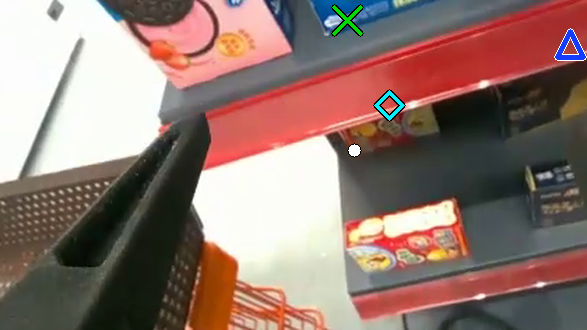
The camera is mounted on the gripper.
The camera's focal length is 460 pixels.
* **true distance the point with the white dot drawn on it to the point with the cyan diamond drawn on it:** 539 mm.
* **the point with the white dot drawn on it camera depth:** 832 mm.
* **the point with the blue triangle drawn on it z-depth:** 254 mm.
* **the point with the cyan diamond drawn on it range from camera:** 296 mm.
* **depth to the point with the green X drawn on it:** 301 mm.
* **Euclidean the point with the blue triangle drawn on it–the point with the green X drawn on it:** 140 mm.
